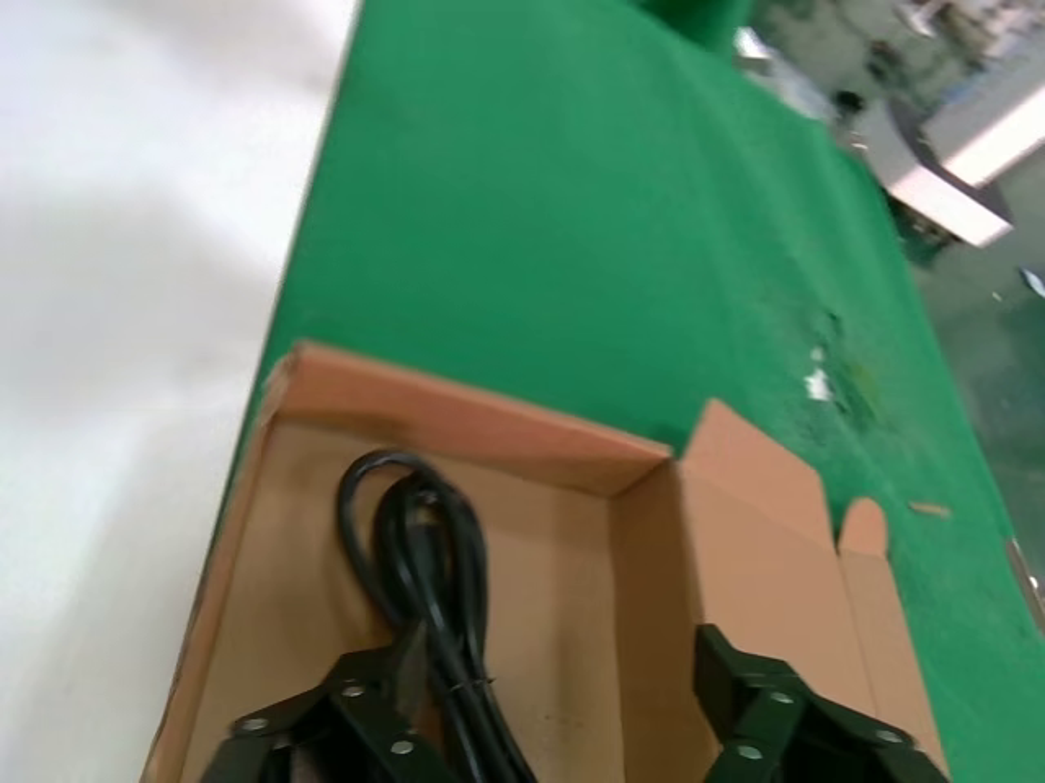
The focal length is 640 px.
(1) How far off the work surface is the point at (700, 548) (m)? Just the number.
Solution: 0.049
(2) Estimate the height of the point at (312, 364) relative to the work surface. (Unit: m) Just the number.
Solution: 0.045
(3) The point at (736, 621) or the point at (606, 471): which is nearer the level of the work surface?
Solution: point at (606, 471)
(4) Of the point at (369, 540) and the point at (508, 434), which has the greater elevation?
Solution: point at (508, 434)
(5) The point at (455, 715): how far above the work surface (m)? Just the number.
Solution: 0.018
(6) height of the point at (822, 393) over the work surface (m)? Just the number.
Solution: 0.000
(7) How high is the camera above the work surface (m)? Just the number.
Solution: 0.256
